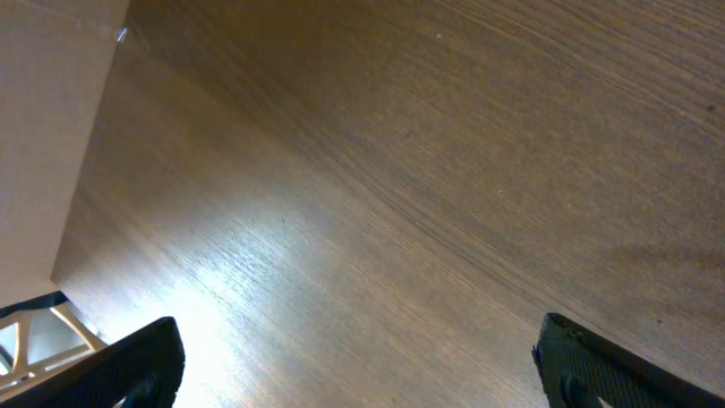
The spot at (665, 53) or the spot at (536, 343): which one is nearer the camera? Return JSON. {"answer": "spot at (665, 53)"}
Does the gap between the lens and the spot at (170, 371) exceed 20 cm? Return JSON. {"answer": false}
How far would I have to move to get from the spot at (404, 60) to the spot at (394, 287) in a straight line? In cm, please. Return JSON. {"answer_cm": 19.7}
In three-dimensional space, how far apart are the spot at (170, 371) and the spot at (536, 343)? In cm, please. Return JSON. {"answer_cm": 28.4}
